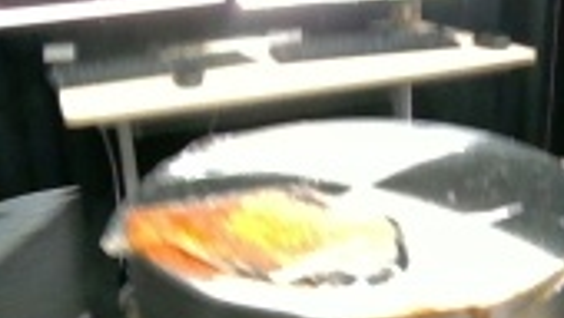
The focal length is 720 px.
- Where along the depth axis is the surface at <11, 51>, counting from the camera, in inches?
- 72.3 in
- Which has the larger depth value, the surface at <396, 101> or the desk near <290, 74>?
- the surface at <396, 101>
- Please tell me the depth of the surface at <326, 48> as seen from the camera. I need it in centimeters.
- 169.3 cm
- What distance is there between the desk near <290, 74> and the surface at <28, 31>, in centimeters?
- 71.9 cm
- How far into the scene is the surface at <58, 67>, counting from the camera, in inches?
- 65.8 in
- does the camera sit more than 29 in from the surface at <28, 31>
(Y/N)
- Y
